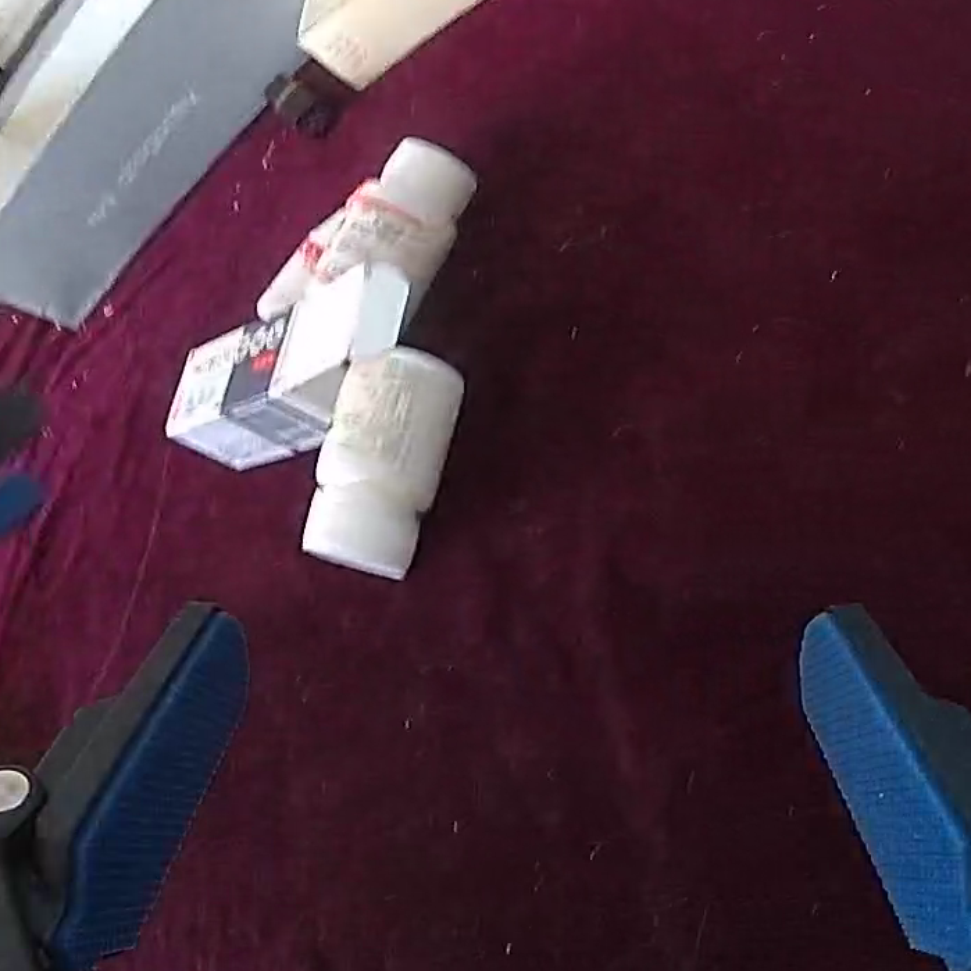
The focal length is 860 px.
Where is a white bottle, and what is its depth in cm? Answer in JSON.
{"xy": [379, 463], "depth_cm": 22.0}
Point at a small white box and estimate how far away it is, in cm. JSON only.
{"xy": [352, 317], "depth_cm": 23.9}
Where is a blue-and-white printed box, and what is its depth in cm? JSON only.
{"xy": [245, 386], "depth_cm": 26.5}
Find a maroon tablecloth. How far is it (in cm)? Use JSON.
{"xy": [842, 317], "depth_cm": 17.7}
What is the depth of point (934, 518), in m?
0.147
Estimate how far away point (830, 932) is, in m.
0.125
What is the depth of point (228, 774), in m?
0.246
